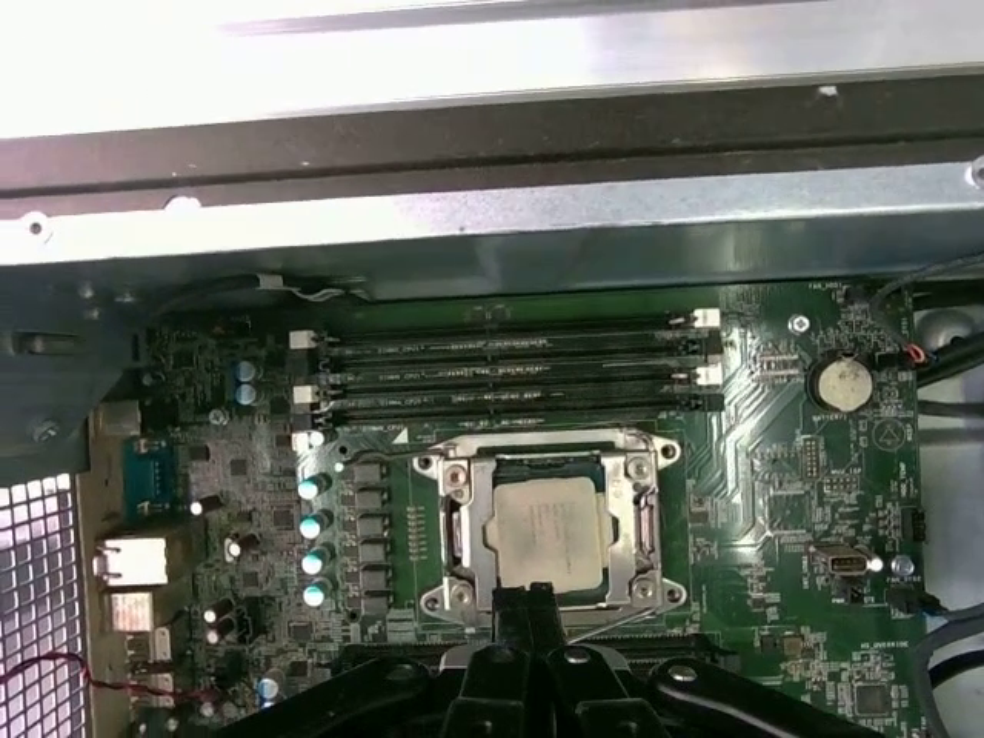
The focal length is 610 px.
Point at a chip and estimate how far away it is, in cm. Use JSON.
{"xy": [545, 537], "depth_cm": 22.8}
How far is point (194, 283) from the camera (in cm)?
18.0
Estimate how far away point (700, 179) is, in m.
0.086
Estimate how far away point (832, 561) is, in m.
0.223
